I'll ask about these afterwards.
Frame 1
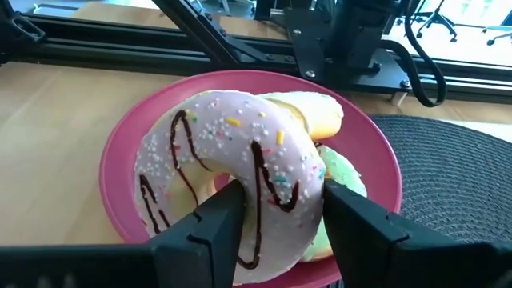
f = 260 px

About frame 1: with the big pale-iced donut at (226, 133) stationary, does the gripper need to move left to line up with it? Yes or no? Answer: Yes.
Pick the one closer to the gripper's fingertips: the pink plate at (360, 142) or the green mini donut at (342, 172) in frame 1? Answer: The green mini donut.
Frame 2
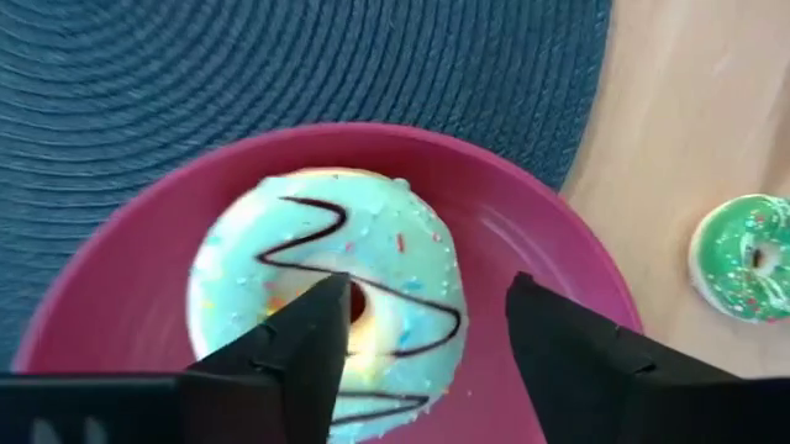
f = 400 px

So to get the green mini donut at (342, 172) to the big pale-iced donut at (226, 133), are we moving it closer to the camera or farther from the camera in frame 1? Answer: Closer.
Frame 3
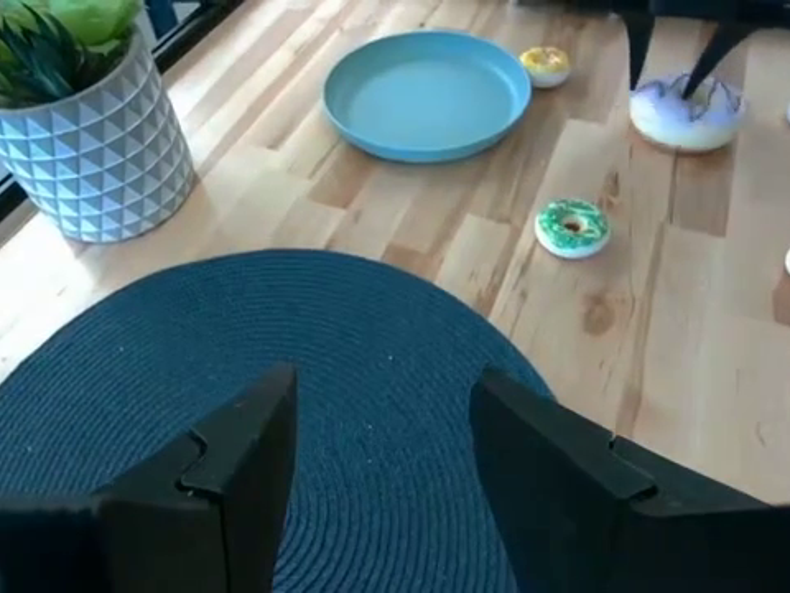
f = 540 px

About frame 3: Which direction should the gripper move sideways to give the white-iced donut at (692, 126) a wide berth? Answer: Left.
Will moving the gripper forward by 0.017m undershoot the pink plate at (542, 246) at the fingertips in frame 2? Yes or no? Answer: Yes.
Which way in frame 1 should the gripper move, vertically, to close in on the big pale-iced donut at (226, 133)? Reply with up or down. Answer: Up.
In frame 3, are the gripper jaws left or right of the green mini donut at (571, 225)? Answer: Left.
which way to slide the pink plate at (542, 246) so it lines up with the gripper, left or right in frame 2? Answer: Left.
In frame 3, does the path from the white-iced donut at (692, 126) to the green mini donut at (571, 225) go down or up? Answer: Down.
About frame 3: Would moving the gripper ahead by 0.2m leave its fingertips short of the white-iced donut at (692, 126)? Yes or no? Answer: Yes.
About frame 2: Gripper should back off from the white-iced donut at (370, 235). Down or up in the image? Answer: Down.
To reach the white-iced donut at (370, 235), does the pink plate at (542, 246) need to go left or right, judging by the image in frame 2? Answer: Left.
